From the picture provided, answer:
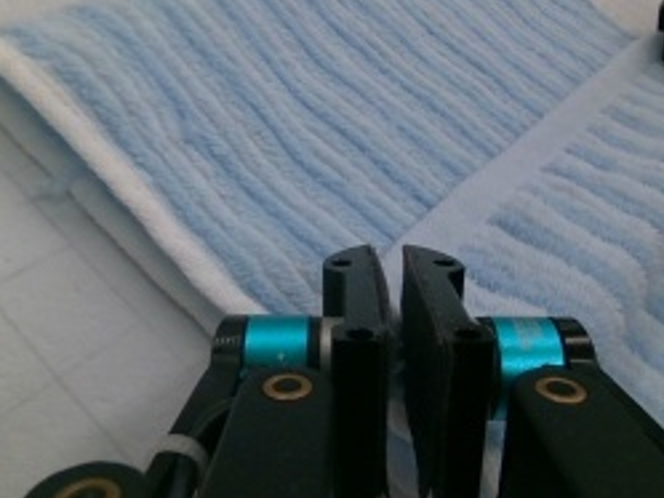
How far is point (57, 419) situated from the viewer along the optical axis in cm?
10.3

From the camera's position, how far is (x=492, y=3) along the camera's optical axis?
24.7cm

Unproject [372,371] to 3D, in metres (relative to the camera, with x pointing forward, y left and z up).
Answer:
(0.078, -0.005, -0.017)

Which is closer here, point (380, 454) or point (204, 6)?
point (380, 454)

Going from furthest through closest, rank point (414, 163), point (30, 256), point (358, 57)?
point (358, 57)
point (414, 163)
point (30, 256)

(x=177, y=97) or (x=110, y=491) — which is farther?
(x=177, y=97)

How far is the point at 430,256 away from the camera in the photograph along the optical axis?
0.10 m

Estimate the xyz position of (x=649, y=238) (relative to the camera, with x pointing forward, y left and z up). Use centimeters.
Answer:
(17.1, -9.4, 0.3)

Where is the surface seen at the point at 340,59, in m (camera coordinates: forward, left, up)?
(0.189, -0.003, 0.061)

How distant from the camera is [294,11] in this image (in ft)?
0.62

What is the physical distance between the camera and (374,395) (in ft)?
0.26

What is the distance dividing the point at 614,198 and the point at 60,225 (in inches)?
6.27

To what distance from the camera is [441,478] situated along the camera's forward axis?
8.0cm

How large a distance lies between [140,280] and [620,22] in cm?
27.7

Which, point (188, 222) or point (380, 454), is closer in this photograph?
point (380, 454)

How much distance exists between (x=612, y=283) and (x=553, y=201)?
0.116 ft

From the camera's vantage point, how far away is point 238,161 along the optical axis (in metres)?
0.15

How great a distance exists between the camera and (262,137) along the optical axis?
156 mm

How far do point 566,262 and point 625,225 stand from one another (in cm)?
3.1

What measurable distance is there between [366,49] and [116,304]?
0.12 meters

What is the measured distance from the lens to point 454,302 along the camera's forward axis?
8.7 centimetres

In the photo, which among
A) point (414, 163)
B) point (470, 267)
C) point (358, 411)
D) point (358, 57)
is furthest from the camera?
point (358, 57)

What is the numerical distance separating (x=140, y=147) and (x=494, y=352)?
98mm
